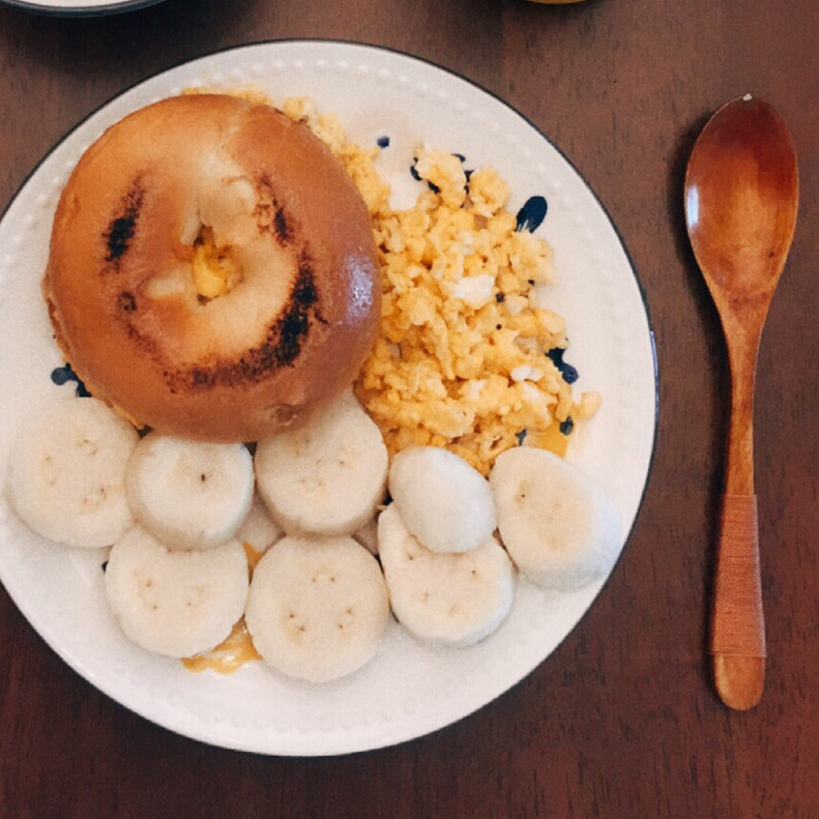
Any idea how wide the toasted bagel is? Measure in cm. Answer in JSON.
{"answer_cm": 9.4}
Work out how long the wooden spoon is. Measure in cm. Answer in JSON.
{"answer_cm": 18.4}
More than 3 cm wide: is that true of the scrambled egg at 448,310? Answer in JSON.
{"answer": true}
